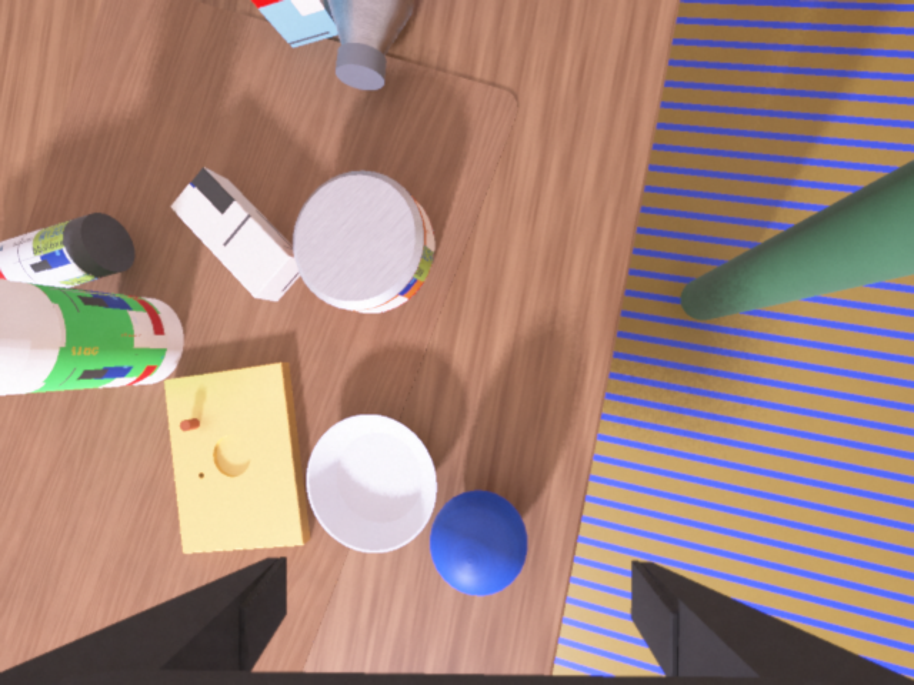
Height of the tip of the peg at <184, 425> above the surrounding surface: 1 cm
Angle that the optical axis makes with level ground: 78°
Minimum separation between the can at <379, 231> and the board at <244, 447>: 6 cm
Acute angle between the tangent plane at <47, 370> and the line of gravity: 0°
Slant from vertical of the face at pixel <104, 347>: 0°
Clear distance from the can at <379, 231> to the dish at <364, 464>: 7 cm
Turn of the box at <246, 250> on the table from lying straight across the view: 44°
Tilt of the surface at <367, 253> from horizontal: 0°
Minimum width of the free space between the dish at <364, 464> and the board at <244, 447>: 2 cm
